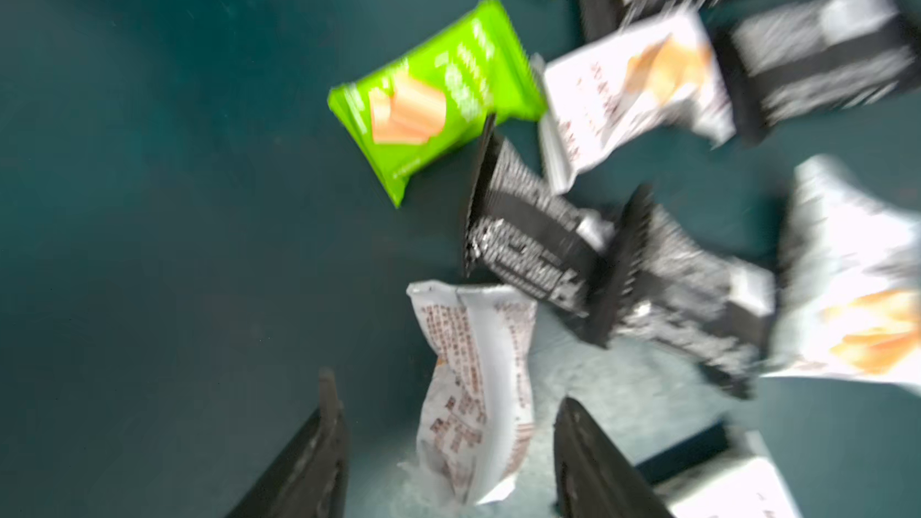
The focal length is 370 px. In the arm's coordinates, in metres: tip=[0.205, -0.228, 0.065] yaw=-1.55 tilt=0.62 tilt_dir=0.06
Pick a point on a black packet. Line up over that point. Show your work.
Black packet: at (839, 50)
Where the gripper would land: (456, 379)
Gap right in the picture ≈ 0.152 m
Gap up in the picture ≈ 0.117 m
Picture right, in the arm's axes = (cos(yaw), sin(yaw)) = (cos(-1.55), sin(-1.55)) = (0.021, -1.000)
Picture up, in the arm's axes = (-sin(yaw), cos(yaw)) = (1.000, 0.021)
Move = gap right × picture right + gap up × picture up = 0.152 × (0.021, -1.000) + 0.117 × (1.000, 0.021) = (0.120, -0.150) m
New position = tip + move = (0.205, -0.228) + (0.120, -0.150) = (0.325, -0.378) m
Distance to move = √(0.120² + (-0.150)²) = 0.192 m
Lined up before moving (within 0.02 m)? 0.192 ≥ 0.02, so no
